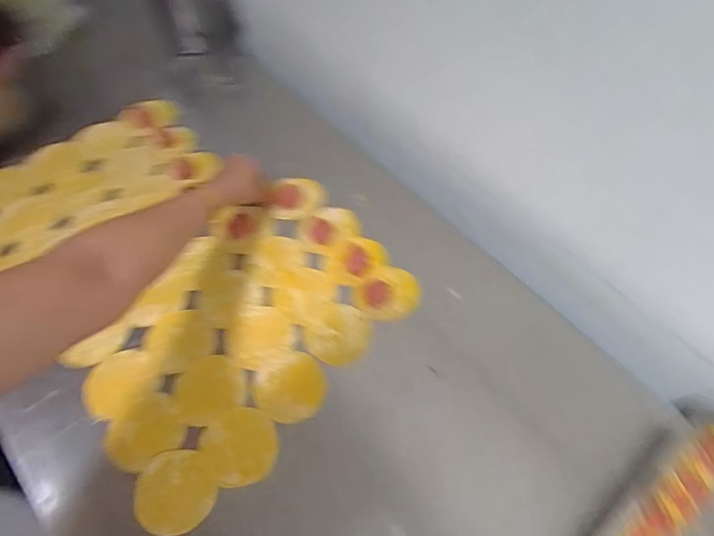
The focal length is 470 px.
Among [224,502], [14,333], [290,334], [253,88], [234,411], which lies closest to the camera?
[14,333]

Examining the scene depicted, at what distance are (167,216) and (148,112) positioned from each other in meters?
0.439

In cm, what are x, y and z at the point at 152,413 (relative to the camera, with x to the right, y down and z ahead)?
(-23.6, 16.7, 54.1)

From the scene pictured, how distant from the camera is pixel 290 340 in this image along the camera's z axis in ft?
1.960

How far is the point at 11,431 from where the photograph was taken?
52.4cm

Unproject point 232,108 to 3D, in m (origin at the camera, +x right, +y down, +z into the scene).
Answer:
(-0.254, -0.326, 0.962)

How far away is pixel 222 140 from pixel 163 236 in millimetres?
655

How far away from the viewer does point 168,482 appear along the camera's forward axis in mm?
507

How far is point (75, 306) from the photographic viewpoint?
14.58 inches

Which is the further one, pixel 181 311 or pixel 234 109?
pixel 234 109

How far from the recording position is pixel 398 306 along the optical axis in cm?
61.8

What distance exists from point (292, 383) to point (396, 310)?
162 mm

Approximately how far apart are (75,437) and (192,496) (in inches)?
6.08

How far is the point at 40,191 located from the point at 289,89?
19.18 inches

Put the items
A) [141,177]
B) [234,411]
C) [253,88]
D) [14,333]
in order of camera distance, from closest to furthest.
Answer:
[14,333] → [234,411] → [141,177] → [253,88]

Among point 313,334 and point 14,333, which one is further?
point 313,334

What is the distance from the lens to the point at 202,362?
1.894 feet

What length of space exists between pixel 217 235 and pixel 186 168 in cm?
15.9

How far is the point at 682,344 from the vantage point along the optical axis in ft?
1.995

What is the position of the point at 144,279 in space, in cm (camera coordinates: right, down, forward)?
(-17.9, 0.9, 39.7)

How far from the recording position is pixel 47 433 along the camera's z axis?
0.530 meters

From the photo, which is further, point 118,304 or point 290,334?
point 290,334

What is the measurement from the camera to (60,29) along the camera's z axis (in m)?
0.896
